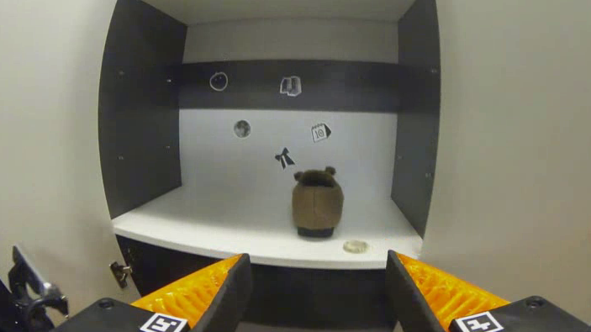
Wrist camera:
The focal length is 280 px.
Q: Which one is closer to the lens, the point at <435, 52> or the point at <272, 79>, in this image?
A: The point at <435, 52>
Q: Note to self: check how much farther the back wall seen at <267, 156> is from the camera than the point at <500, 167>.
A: 17.0 in
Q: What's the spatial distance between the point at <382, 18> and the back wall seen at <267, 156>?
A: 17.1 in
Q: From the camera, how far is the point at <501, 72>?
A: 6.1 in
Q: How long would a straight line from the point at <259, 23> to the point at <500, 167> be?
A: 22.7 in
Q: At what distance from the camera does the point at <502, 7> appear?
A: 5.1 in
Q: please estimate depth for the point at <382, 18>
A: 18.3 in
